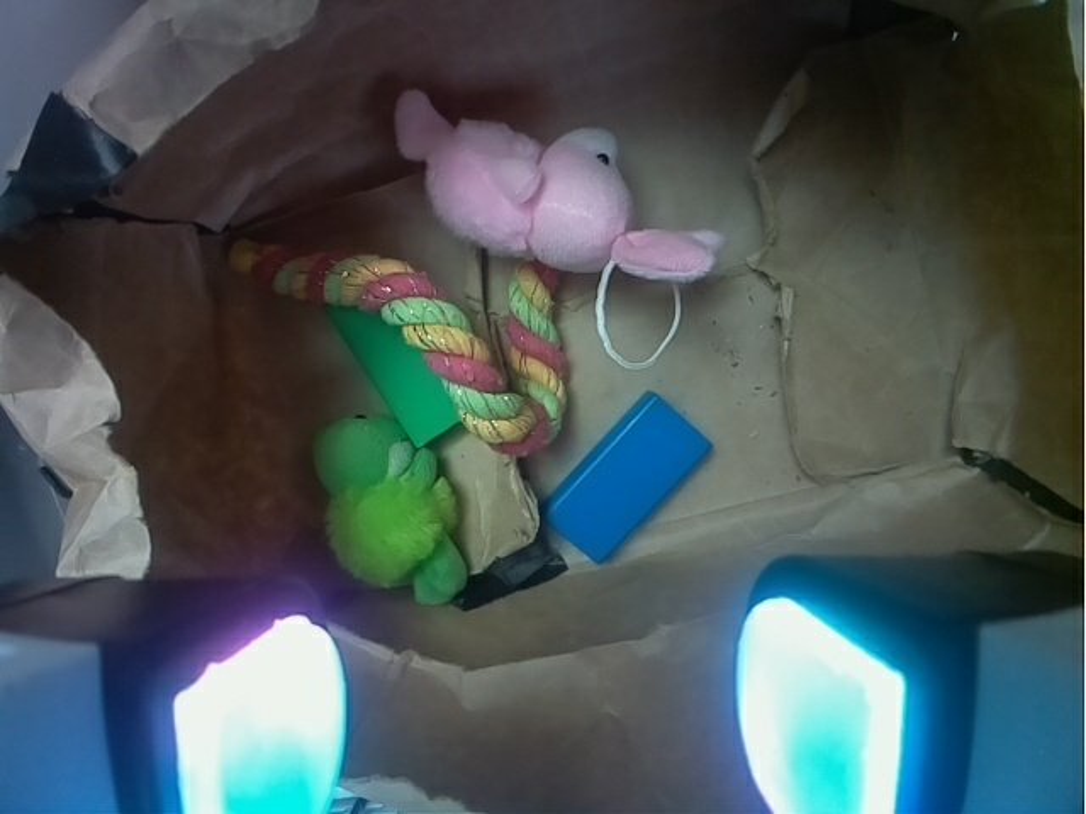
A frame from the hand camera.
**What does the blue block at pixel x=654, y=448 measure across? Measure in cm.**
3.2

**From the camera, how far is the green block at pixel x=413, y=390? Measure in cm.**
20.6

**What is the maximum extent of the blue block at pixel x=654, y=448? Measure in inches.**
2.5

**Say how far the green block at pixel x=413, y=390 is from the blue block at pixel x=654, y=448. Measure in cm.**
9.2

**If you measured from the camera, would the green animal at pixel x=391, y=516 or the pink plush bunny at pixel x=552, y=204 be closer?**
pink plush bunny

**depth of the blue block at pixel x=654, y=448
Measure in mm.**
208

